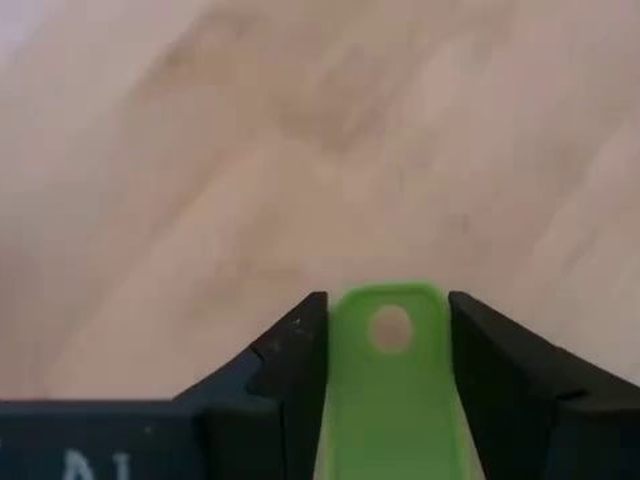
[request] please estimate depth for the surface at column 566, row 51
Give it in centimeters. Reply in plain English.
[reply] That's 13.2 cm.
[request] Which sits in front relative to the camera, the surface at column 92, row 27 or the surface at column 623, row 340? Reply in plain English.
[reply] The surface at column 623, row 340 sits closer.
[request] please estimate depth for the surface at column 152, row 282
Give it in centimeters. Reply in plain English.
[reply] Roughly 12.8 cm from the viewpoint.
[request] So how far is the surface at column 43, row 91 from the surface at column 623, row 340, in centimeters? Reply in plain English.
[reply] approx 19.2 cm
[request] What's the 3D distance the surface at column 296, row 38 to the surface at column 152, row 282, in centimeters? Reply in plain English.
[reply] About 9.0 cm, straight-line.
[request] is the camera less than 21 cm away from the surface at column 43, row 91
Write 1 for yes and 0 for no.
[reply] 1
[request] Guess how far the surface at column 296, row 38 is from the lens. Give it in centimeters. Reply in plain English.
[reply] Roughly 14.3 cm from the viewpoint.
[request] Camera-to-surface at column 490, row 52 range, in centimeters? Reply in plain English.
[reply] It's about 13.5 cm away.
